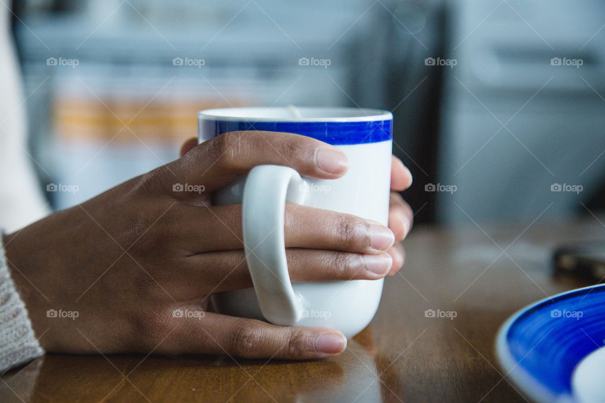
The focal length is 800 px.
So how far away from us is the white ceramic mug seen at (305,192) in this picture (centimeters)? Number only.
32
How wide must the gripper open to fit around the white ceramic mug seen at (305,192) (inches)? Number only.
3
